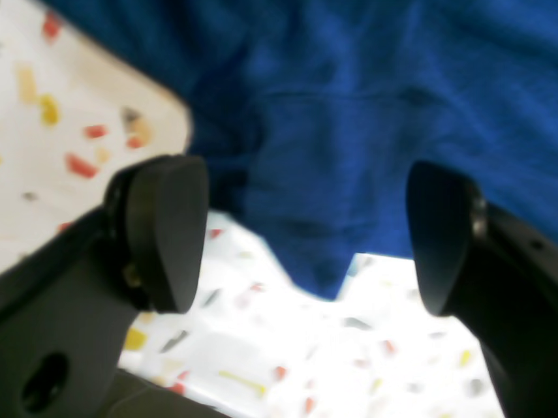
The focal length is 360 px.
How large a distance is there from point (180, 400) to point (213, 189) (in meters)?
0.116

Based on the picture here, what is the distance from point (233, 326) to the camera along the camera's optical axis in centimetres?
19.0

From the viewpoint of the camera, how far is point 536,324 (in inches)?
2.30

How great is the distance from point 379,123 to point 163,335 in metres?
0.149

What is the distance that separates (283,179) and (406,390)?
0.146 m

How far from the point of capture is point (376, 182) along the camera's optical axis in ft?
0.525

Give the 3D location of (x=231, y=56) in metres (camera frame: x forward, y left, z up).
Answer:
(0.159, 0.020, 0.067)

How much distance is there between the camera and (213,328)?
0.189m

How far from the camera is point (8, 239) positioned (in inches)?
6.89

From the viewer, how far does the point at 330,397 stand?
20.2cm

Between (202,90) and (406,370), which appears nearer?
(202,90)

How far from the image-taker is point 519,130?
0.478ft

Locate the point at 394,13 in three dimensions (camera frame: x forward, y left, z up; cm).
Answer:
(15.7, -5.1, 8.7)

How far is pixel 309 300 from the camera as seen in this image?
18.9cm

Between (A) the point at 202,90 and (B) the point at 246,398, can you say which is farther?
(B) the point at 246,398

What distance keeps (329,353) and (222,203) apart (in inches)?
4.03
